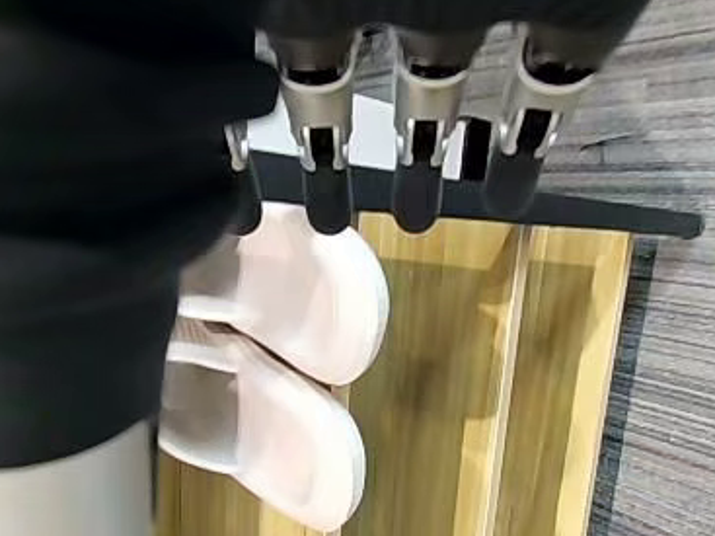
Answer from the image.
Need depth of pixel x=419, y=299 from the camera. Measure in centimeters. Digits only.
52.2

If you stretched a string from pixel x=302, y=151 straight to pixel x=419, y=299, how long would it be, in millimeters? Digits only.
380

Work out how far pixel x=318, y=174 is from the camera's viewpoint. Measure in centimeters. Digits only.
16.0

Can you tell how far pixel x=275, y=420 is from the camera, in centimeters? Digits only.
35.4

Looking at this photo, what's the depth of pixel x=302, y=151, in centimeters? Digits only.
15.3

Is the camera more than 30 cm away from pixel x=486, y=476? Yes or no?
yes

